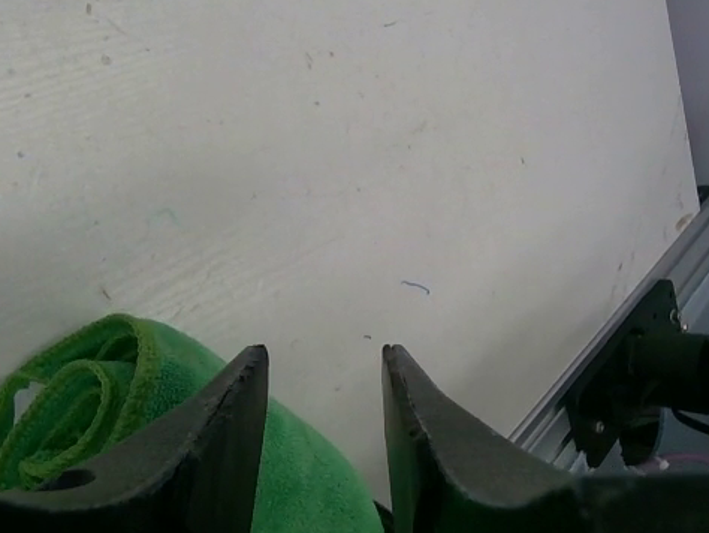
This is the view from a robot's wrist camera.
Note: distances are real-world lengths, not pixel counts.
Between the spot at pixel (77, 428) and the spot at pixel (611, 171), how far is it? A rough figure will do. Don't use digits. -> Forty-five centimetres
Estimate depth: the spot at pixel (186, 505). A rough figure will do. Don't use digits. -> Seven centimetres
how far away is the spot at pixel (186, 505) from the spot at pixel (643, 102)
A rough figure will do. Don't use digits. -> Fifty-seven centimetres
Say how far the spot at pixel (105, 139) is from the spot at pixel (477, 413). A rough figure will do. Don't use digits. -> Twenty-seven centimetres
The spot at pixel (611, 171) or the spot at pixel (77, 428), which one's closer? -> The spot at pixel (77, 428)
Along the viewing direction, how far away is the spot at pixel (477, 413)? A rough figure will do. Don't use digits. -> Thirty-seven centimetres
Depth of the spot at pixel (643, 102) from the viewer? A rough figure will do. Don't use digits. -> Fifty-three centimetres
